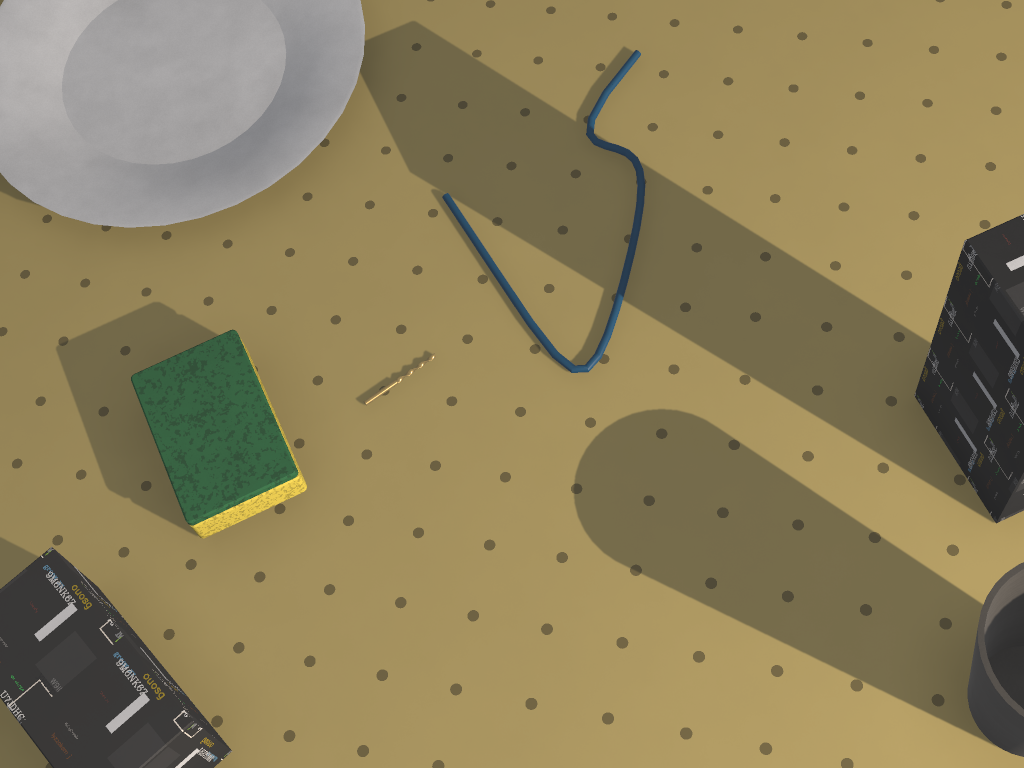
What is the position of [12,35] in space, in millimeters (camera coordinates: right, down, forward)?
(-342, -239, 1020)

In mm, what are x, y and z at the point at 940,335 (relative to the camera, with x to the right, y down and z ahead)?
(223, -25, 775)

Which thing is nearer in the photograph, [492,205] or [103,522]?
[103,522]

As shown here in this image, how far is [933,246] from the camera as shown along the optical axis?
89.2 centimetres

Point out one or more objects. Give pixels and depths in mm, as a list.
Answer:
- sponge (217, 434): 857 mm

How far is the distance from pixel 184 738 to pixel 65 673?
0.071 meters

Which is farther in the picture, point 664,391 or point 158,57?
point 158,57

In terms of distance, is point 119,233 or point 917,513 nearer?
point 917,513

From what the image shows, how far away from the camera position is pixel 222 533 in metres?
0.861

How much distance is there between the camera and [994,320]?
2.307 ft

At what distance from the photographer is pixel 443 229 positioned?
0.934 m

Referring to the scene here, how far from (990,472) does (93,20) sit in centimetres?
66.6

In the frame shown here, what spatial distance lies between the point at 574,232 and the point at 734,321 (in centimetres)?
11.6

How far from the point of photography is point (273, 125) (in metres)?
0.972

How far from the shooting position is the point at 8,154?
975 mm

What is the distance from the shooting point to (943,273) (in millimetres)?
884

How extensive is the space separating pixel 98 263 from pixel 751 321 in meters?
0.413

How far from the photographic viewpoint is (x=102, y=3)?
1037mm
